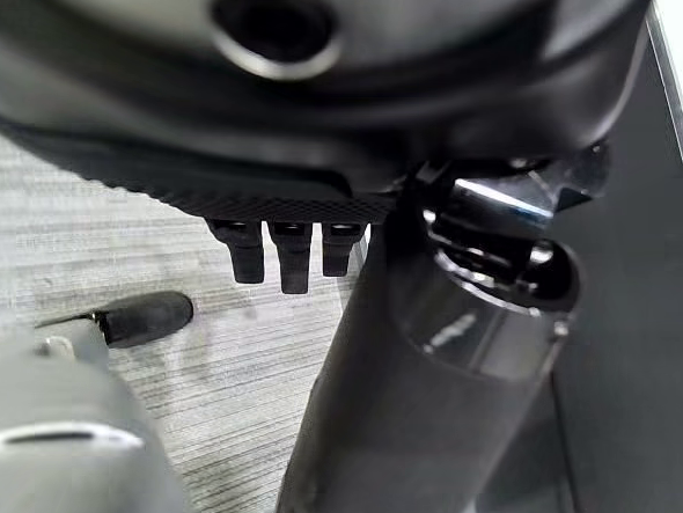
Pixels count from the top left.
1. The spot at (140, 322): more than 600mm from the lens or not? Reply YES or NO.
NO
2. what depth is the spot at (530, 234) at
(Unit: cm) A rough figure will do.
Somewhere near 6cm.
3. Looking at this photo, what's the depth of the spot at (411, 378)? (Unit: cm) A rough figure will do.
The depth is 7cm.
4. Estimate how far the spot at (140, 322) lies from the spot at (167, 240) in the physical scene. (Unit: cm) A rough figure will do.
Around 17cm.
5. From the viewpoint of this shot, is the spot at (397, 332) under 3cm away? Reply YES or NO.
NO
